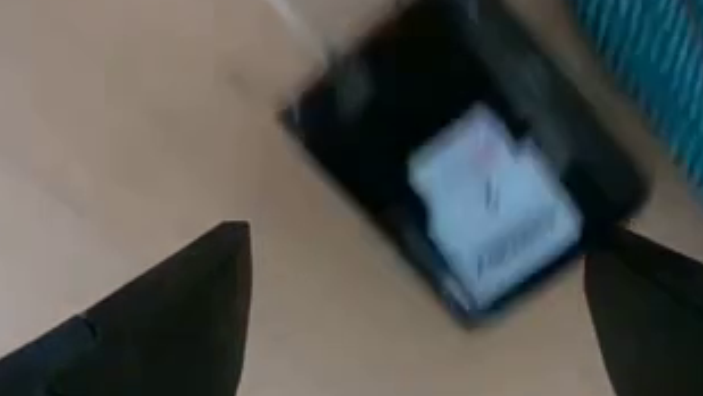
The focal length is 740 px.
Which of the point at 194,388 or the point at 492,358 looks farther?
the point at 492,358

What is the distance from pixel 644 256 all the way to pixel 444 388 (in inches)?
1.97

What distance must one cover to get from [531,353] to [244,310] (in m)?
0.052

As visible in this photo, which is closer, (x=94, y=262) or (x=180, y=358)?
(x=180, y=358)

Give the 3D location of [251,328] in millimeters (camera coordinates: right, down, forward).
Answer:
(-17, 22, 129)

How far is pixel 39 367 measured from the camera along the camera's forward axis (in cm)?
6.4

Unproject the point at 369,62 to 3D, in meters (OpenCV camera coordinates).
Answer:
(0.002, -0.019, 0.103)

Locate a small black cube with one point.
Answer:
(472, 142)

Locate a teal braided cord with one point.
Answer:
(665, 3)

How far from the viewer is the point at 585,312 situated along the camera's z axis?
0.403 feet

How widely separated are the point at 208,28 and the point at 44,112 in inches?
1.25

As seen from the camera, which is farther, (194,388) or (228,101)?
(228,101)

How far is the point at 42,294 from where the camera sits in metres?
0.130

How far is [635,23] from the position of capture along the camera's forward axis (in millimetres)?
98

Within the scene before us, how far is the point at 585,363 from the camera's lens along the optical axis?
126 millimetres

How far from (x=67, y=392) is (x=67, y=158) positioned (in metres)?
0.070

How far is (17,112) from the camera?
120 mm

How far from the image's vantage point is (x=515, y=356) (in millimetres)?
127

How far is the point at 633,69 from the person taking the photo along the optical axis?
0.102 meters
